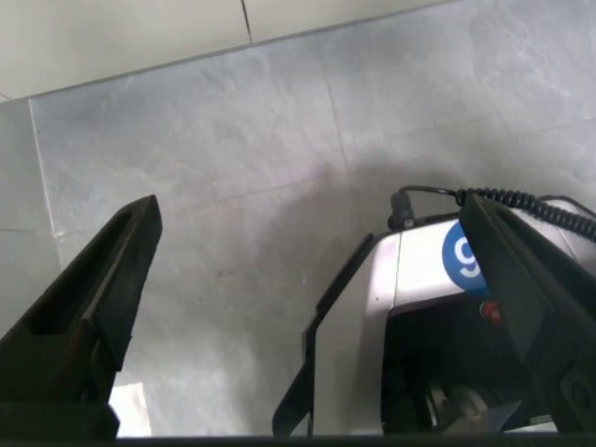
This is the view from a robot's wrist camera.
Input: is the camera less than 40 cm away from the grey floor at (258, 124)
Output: no
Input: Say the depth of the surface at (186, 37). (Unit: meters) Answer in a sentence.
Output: The surface at (186, 37) sits 0.60 m from the camera.
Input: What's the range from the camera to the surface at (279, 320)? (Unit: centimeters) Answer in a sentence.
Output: Seen from the camera, the surface at (279, 320) lies at a depth of 71 cm.
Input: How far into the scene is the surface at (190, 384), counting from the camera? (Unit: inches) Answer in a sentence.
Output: From the viewpoint of this photo, the surface at (190, 384) is 28 in away.
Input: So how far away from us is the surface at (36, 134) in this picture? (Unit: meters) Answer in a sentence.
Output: The depth of the surface at (36, 134) is 0.69 m.
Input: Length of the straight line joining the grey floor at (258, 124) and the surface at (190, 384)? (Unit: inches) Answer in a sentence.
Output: The straight-line distance between the grey floor at (258, 124) and the surface at (190, 384) is 19 in.
